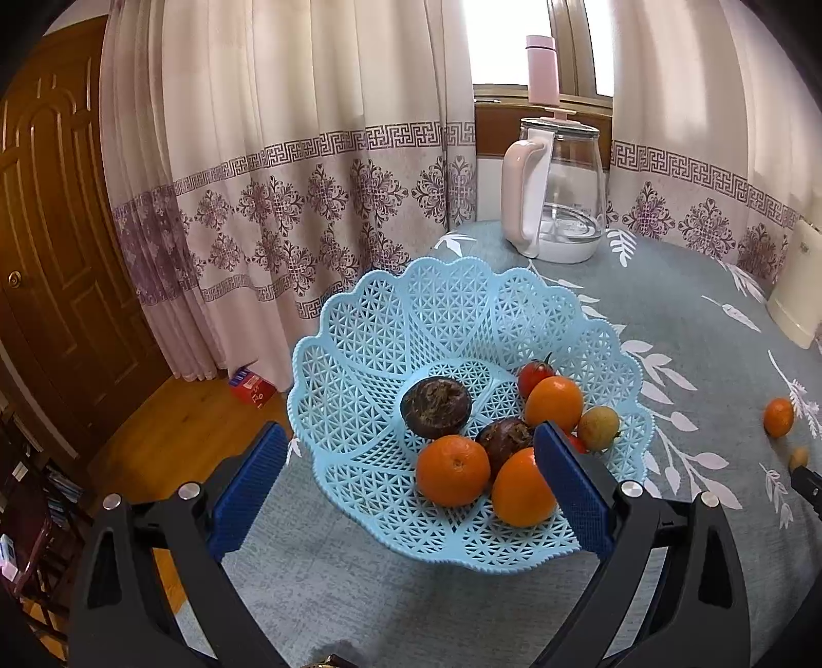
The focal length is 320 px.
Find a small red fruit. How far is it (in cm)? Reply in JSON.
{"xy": [535, 374], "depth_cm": 20.3}
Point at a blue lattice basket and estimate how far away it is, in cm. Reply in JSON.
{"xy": [360, 329], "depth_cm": 21.7}
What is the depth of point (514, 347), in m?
0.24
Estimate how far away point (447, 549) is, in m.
0.11
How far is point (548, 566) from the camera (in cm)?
12.4
